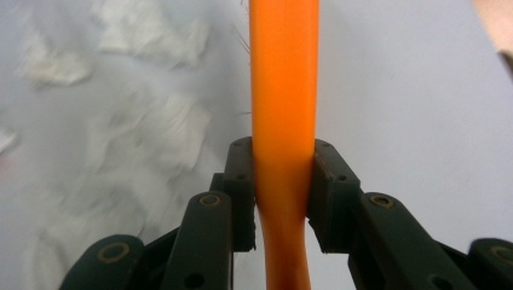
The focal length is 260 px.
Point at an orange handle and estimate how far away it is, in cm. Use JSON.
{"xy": [283, 19], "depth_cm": 7.7}
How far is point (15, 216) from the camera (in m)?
0.180
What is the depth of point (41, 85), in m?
0.184
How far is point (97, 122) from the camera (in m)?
0.188
